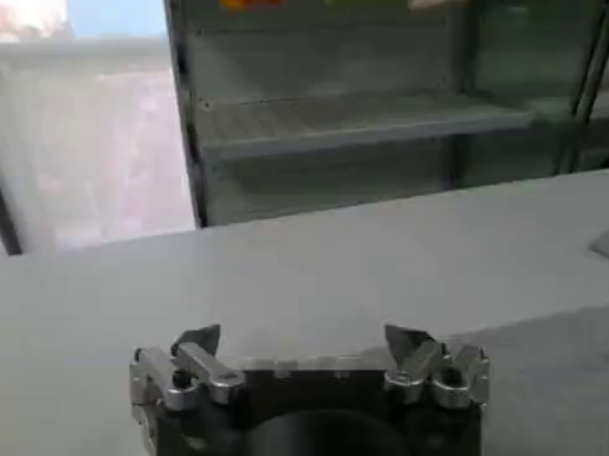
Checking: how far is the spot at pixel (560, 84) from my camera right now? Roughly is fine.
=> 109 centimetres
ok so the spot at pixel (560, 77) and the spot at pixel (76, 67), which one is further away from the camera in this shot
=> the spot at pixel (76, 67)
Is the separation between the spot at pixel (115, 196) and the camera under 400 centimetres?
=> yes
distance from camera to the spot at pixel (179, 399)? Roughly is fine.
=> 13 centimetres
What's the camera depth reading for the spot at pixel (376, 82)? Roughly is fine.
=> 138 centimetres
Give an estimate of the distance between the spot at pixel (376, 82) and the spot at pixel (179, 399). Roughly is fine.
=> 139 centimetres
